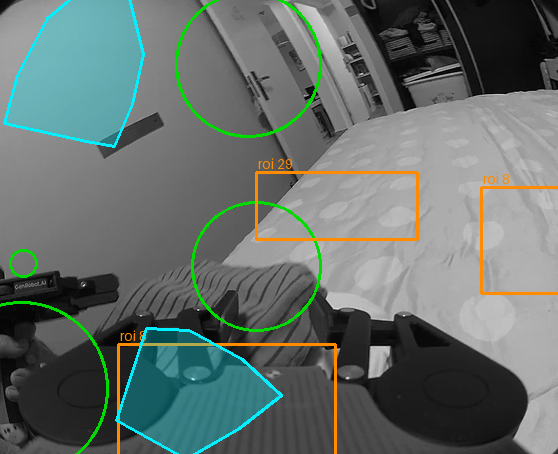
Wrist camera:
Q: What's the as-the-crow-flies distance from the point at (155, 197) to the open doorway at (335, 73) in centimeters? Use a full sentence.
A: The distance of the point at (155, 197) from the open doorway at (335, 73) is about 331.4 cm.
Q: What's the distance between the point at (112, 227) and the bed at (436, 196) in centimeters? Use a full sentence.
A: The distance from the point at (112, 227) to the bed at (436, 196) is 131.5 cm.
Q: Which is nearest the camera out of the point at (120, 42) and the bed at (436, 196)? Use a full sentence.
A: In this photo, of the point at (120, 42) and the bed at (436, 196), the one closer to the camera is the bed at (436, 196).
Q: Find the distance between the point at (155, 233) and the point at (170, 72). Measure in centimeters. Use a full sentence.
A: Measured point to point, the point at (155, 233) and the point at (170, 72) are 104.8 cm apart.
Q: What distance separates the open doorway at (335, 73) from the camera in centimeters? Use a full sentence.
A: The range from the camera to the open doorway at (335, 73) is 325.9 cm.
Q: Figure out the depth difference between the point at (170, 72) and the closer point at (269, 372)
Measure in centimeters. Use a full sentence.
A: Along the optical axis, the point at (170, 72) is offset behind the point at (269, 372) by 128.6 cm.
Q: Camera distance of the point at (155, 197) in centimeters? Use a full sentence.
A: Looking through the camera, the point at (155, 197) is about 129.9 cm away.
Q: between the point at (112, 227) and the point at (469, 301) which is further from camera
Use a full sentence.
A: For the point at (112, 227) versus the point at (469, 301), the deeper object is the point at (112, 227).
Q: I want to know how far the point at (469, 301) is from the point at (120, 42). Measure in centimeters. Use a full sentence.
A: distance from the point at (469, 301) to the point at (120, 42) is roughly 190.4 cm
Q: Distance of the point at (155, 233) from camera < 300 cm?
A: Yes.
